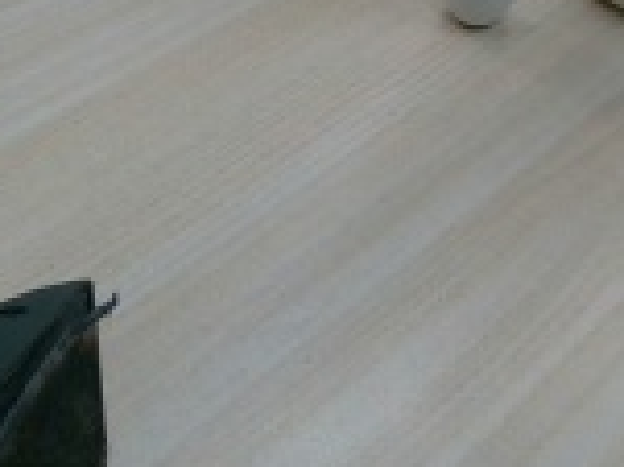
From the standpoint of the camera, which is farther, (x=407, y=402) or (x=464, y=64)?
(x=464, y=64)

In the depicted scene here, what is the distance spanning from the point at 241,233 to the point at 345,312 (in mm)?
28

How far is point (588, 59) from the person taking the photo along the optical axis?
0.730 feet

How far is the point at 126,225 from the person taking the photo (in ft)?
0.602

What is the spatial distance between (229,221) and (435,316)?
0.047 meters

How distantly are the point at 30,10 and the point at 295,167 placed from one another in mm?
84

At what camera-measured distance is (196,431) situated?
154mm

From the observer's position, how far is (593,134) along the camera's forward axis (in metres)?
0.206

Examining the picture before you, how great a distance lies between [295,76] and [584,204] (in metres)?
0.073

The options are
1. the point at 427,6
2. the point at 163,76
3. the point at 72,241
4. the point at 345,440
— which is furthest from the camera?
the point at 427,6

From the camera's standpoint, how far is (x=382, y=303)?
173mm

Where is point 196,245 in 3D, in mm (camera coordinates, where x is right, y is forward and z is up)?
(-23, 180, -3)

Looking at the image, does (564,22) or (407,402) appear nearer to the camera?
(407,402)

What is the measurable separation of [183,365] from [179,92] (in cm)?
7.4

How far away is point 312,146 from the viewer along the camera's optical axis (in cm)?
19.9

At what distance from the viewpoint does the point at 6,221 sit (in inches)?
7.20

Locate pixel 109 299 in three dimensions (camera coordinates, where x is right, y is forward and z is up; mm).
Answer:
(-38, 170, -13)

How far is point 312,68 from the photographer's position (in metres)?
0.216

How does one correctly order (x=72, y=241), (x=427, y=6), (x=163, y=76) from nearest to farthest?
(x=72, y=241) < (x=163, y=76) < (x=427, y=6)

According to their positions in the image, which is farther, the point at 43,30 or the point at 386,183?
the point at 43,30

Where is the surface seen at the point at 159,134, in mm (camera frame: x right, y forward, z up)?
(-34, 200, 22)

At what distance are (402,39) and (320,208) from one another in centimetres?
6.1

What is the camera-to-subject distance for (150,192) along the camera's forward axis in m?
0.189
